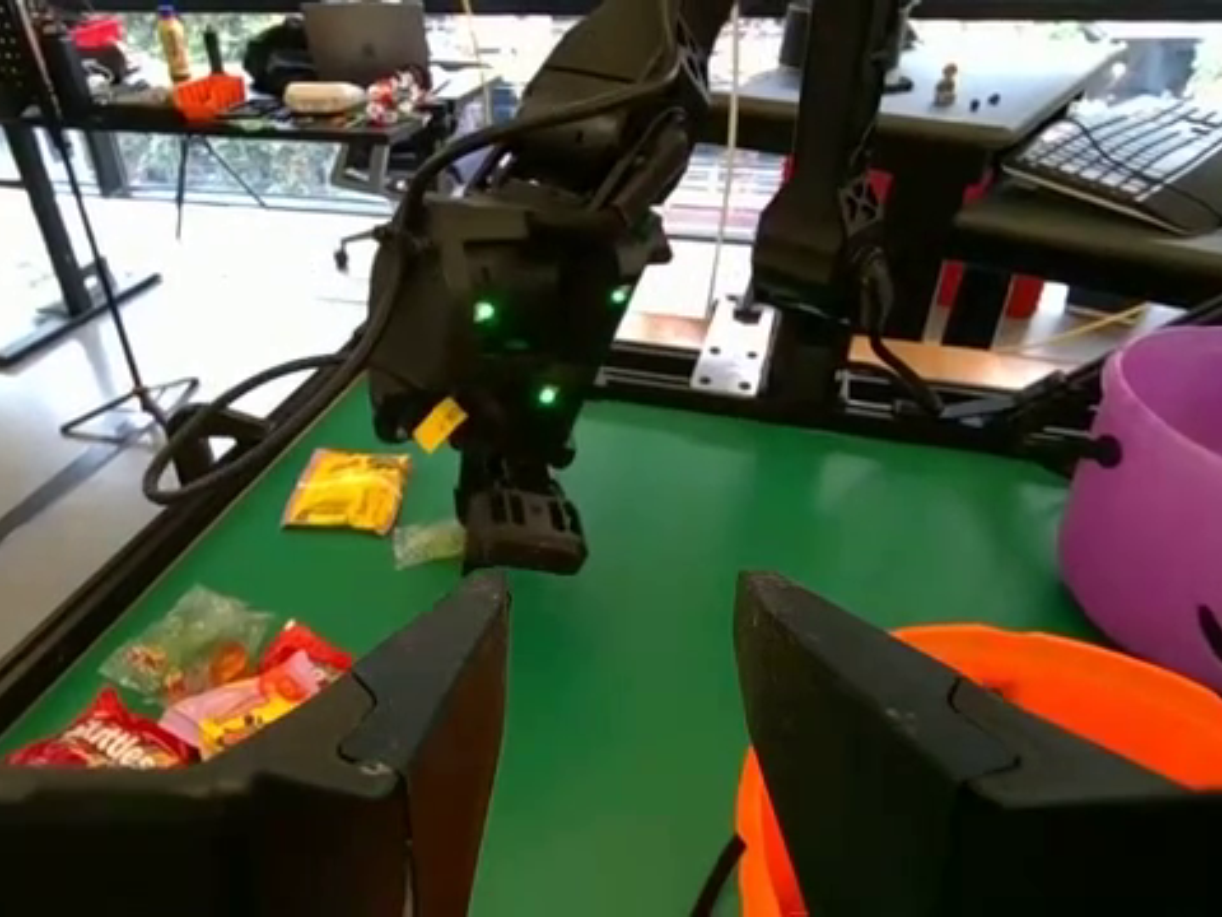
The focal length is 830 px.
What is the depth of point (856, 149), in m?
0.49
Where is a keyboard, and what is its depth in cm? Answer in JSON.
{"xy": [1167, 161], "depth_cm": 83.8}
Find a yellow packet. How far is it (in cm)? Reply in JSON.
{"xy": [347, 492], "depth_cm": 54.2}
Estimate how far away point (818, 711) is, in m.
0.08
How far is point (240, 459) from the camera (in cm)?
54.6
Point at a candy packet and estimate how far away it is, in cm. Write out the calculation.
Location: (189, 653)
Endpoints: (143, 694), (247, 608)
Size in the image = sqrt((247 - 143)^2 + (694 - 608)^2) = 135 px
Real size: about 6.7 cm
Distance from the camera = focal length * real size / size in the image = 830 * 6.7 / 135 = 41.2 cm
